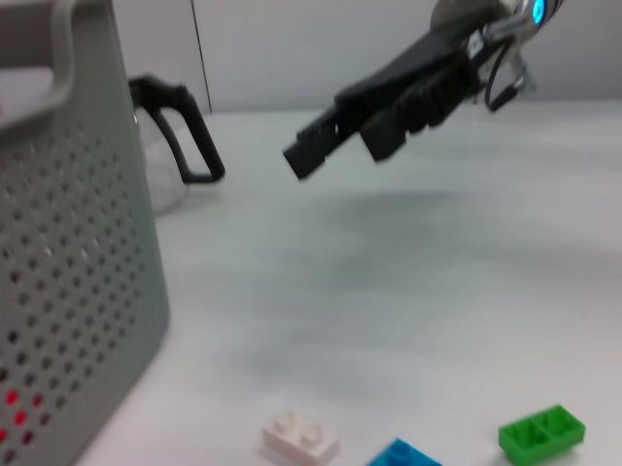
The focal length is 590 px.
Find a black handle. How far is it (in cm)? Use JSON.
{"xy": [152, 94], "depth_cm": 49.9}
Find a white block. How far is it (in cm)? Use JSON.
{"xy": [298, 437], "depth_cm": 25.8}
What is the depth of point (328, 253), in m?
0.429
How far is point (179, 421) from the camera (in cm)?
28.8
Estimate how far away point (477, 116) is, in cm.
71.2
